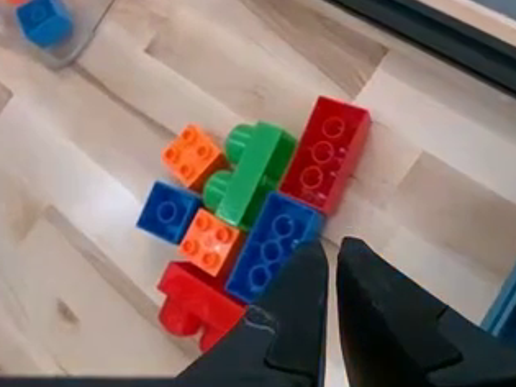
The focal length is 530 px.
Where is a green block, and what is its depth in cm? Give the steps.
Position in the image: (261, 145)
Opposite edges: (223, 220), (270, 125)
Span in the image = √((270 − 223)² + (220 − 125)²) = 106 px
Physical span ≈ 6.2 cm
Distance from the camera = focal length × physical span / span in the image = 530 × 6.2 / 106 = 31.0 cm
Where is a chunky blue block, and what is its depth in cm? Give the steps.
Position in the image: (46, 22)
Opposite edges: (32, 0), (58, 42)
Span in the image = √((58 − 32)² + (42 − 0)²) = 49 px
Physical span ≈ 3.8 cm
Distance from the camera = focal length × physical span / span in the image = 530 × 3.8 / 49 = 41.1 cm
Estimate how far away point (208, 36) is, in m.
0.385
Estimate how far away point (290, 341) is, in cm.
6.5
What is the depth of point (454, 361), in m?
0.061
